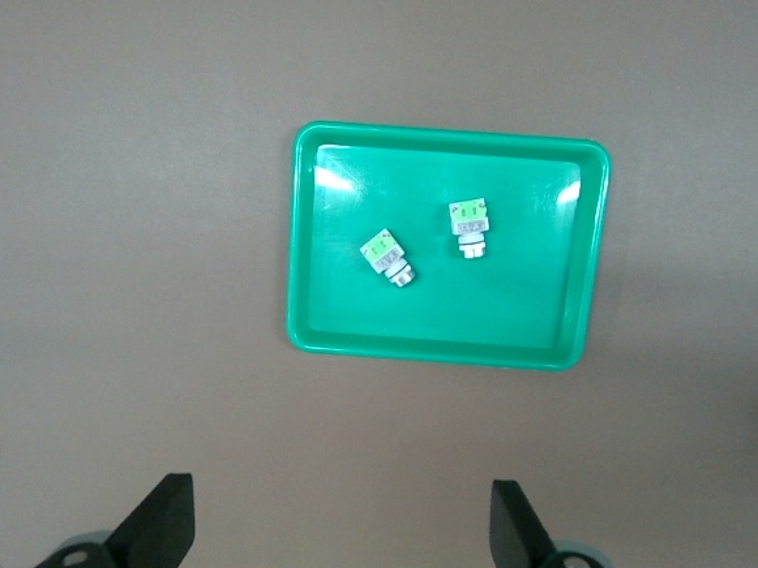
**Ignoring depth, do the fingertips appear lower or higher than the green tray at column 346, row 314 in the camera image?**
In the camera image, the fingertips appear lower than the green tray at column 346, row 314.

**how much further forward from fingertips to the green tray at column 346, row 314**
Looks like 43.7 cm.

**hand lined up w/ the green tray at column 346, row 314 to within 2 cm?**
no

